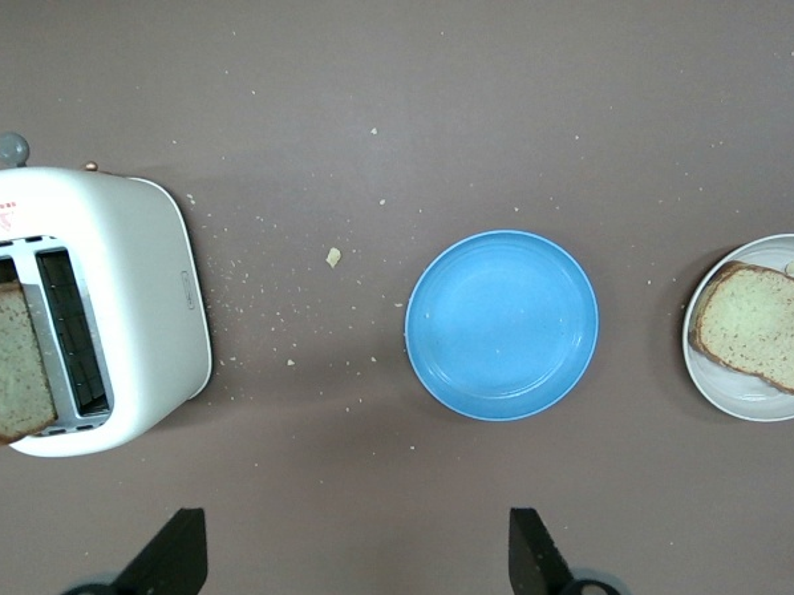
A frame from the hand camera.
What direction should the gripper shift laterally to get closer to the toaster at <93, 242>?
left

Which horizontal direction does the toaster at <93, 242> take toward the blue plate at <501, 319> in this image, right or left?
right

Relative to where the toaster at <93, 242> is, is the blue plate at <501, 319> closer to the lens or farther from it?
farther

